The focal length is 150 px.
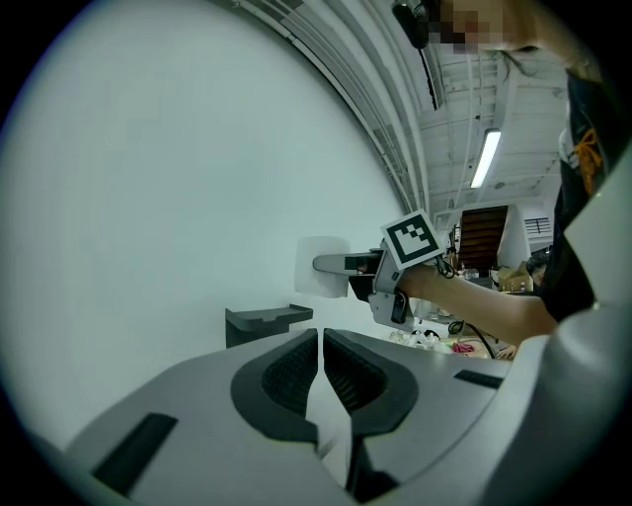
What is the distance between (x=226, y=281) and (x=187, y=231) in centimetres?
12.2

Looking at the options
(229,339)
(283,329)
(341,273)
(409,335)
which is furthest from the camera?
(409,335)

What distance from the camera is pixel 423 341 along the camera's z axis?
941mm

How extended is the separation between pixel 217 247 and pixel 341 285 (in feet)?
0.826

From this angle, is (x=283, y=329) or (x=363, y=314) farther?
(x=363, y=314)

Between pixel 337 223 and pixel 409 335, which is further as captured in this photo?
pixel 409 335

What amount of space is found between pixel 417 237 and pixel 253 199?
346 mm

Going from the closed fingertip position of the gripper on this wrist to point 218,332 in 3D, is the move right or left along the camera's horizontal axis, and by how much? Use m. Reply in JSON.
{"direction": "left", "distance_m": 0.206}

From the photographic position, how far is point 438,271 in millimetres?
178

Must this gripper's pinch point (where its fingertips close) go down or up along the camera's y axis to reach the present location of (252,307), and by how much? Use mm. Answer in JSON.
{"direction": "down", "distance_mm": 68}

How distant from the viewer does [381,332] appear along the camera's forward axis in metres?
1.025

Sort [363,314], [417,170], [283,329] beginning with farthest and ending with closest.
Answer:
[417,170]
[363,314]
[283,329]

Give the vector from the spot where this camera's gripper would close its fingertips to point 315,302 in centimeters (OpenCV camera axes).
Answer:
(-1.6, 10.7, 37.0)

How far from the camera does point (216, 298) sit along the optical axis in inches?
9.99

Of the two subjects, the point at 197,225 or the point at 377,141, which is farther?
the point at 377,141

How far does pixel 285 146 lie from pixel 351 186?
1.540 ft

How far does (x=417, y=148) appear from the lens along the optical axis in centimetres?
124.7

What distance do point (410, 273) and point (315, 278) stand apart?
154 millimetres

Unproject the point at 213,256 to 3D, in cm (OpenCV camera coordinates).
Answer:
(-20.4, 0.4, 25.8)

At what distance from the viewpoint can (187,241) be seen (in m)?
0.220

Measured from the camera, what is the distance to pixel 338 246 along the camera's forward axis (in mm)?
265

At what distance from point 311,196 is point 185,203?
15.19 inches

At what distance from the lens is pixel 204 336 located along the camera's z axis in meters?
0.224

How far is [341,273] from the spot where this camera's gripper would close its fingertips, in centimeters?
12.2

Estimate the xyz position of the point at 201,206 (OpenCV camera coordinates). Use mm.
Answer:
(-226, -95, 241)

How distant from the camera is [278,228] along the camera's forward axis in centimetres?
39.0

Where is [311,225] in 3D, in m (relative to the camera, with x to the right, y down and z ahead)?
(-0.021, -0.096, 0.495)
